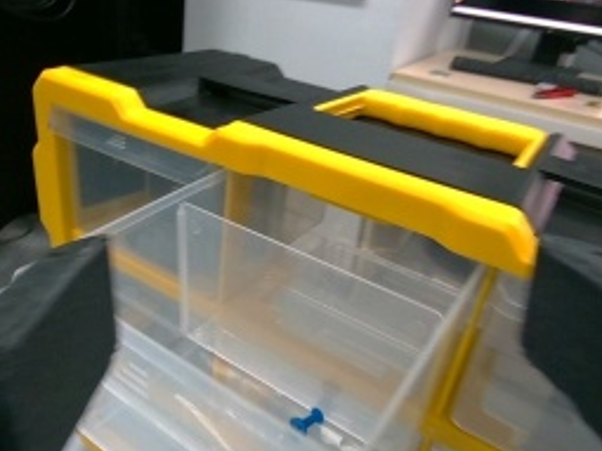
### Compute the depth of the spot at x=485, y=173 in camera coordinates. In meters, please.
0.218 m, roughly.

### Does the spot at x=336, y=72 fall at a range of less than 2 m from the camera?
yes

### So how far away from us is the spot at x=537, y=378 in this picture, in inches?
Somewhere near 7.7 in.

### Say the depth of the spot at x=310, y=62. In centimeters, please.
150.6 cm, roughly.

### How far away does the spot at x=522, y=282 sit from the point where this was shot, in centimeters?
I'd say 18.3 cm.

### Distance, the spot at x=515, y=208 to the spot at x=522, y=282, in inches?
They're about 1.0 in apart.

